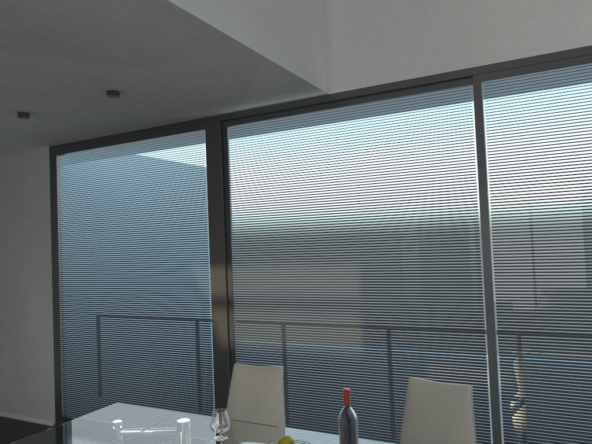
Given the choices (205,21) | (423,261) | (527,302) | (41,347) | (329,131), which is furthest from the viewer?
(41,347)

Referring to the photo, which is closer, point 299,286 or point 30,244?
point 299,286

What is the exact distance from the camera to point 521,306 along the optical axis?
3040 mm

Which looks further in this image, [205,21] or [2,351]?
[2,351]

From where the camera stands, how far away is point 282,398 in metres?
2.83

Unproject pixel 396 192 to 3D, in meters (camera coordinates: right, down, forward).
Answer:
(0.67, -0.20, 3.41)

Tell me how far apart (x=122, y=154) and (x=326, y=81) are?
2.05 m

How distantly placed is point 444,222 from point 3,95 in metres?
2.99

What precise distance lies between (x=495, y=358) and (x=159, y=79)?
2669 mm

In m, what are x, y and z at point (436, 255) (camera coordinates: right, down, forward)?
(0.90, 0.22, 3.27)

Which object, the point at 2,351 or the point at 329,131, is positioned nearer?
the point at 329,131

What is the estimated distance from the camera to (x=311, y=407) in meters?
3.67

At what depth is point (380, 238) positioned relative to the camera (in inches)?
136

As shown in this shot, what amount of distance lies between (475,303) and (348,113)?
1525 mm

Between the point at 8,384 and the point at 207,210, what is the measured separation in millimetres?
3067

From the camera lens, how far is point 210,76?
3.16 m

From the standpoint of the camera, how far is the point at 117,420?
9.09 feet

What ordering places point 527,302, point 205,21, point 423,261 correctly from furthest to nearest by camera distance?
point 423,261 > point 527,302 > point 205,21

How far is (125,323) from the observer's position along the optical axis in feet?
14.9

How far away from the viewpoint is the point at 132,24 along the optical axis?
2.38 m

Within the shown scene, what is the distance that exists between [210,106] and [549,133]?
91.0 inches

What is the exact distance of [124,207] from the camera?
4546 millimetres

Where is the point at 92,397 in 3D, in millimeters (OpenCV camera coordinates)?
(-1860, 1606, 4693)
